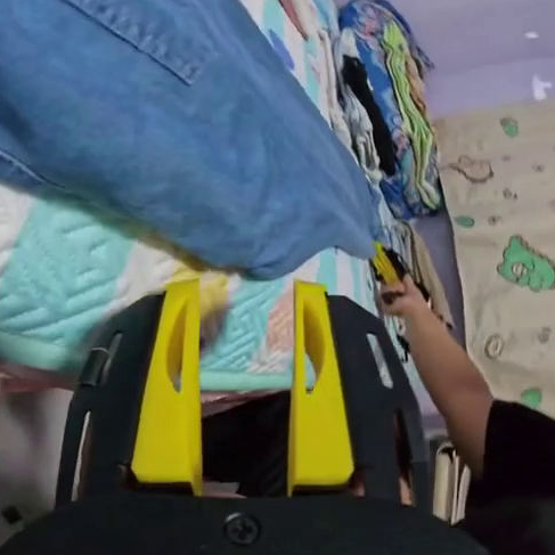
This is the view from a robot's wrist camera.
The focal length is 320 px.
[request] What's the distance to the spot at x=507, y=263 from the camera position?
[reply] ~1.34 m
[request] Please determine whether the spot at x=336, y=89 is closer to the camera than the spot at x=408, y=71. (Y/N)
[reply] Y
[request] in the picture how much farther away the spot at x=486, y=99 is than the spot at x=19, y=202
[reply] ~1.57 m
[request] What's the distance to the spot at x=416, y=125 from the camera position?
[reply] ~1.25 m
